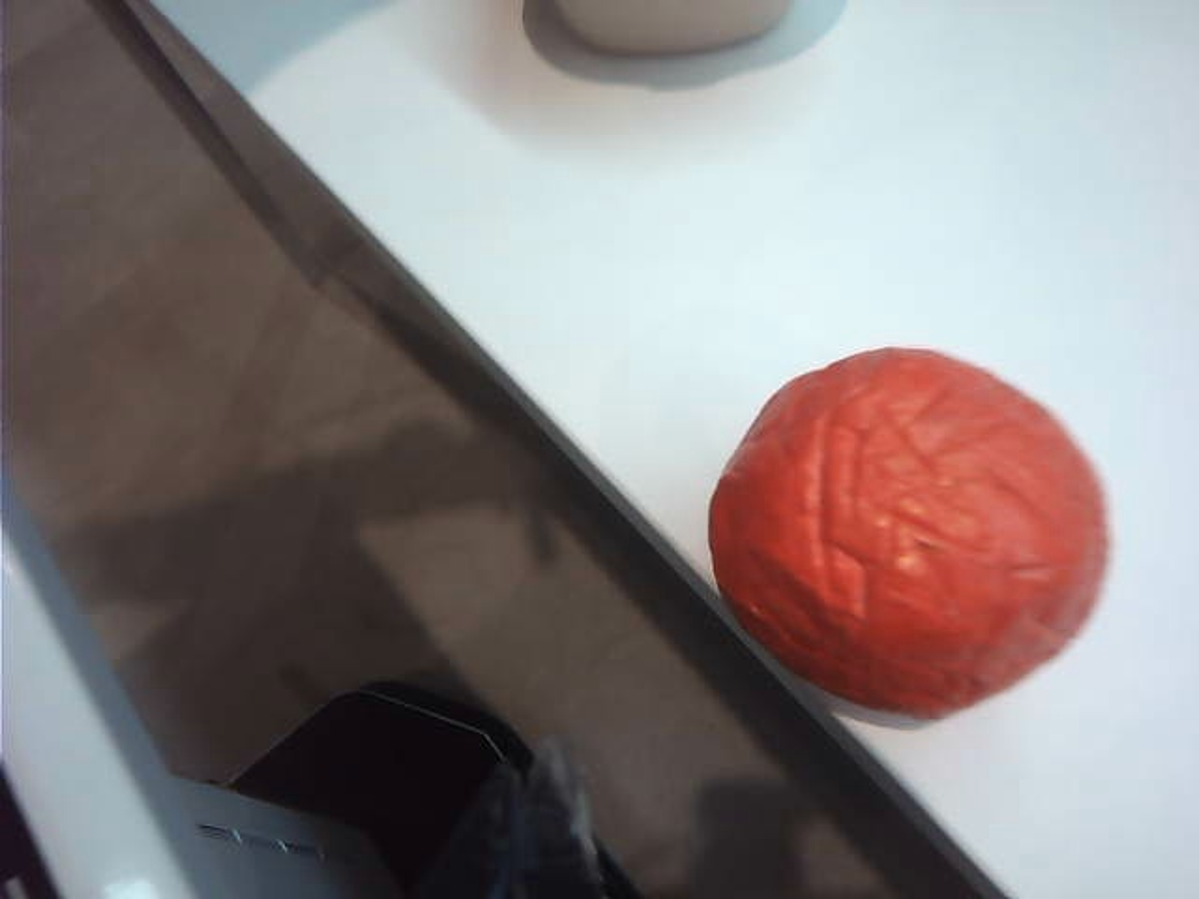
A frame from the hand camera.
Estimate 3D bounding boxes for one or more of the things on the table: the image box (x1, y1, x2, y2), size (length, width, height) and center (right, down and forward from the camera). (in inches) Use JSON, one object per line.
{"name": "red wrinkled ball", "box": [710, 348, 1107, 717], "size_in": [2.7, 2.5, 2.5], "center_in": [2.4, 0.9, 7.1]}

